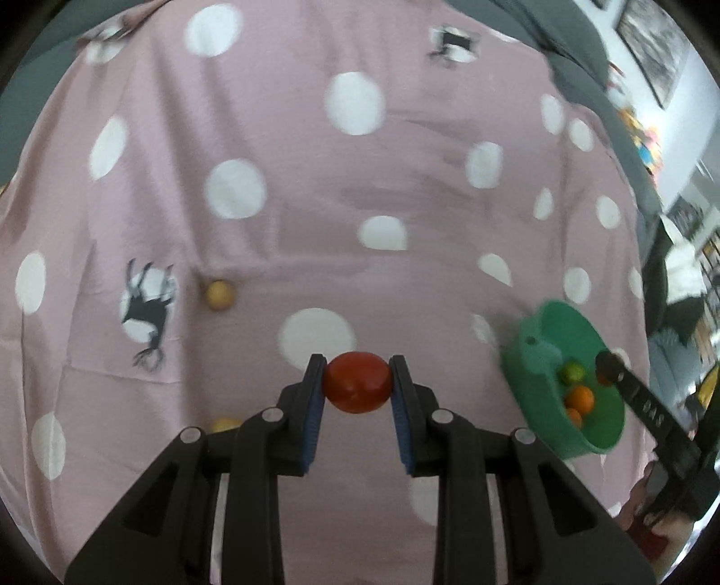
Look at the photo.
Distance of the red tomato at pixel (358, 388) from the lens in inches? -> 4.0 inches
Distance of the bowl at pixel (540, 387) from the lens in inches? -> 7.6 inches
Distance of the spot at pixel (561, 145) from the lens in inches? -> 13.9 inches
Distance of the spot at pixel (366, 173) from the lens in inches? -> 11.7 inches
